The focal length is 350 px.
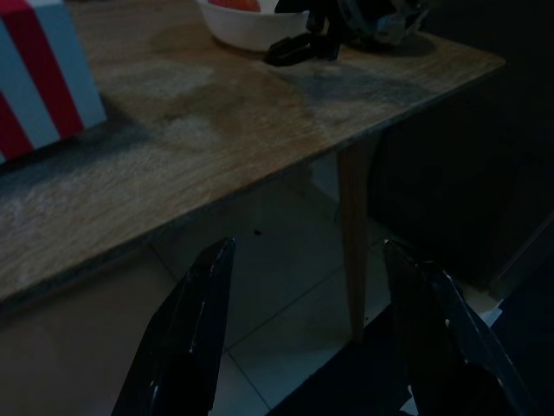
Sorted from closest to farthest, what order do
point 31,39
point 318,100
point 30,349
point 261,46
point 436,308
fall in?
point 436,308, point 31,39, point 318,100, point 261,46, point 30,349

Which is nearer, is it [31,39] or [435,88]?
[31,39]

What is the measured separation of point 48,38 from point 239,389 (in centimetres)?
82.5

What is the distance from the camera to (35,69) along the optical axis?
202mm

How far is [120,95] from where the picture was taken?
0.30 meters

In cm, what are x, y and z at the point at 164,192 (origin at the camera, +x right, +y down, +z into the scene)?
(-7.2, -0.9, 21.5)

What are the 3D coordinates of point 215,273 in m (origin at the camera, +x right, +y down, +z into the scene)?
(-0.017, 0.016, 0.087)

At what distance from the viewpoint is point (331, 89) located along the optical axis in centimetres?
33.6

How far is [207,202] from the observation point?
21.2 centimetres

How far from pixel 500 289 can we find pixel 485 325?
1159 mm

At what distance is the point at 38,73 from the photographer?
0.20 m

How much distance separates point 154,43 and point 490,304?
110.0 centimetres

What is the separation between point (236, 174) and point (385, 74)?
23.3 centimetres

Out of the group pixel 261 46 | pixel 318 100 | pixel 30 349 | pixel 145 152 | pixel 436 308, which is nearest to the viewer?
pixel 436 308

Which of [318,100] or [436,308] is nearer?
[436,308]

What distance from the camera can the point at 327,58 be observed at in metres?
0.36

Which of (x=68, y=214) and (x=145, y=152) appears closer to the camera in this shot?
(x=68, y=214)

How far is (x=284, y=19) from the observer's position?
35.8cm

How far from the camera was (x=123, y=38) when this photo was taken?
16.08 inches

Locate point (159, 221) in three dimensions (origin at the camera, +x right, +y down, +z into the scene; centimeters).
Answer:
(-6.9, 0.7, 19.8)

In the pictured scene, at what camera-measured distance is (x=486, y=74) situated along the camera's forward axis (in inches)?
16.10

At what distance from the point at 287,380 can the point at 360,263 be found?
1.185ft

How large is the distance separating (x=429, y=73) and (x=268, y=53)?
0.586 ft
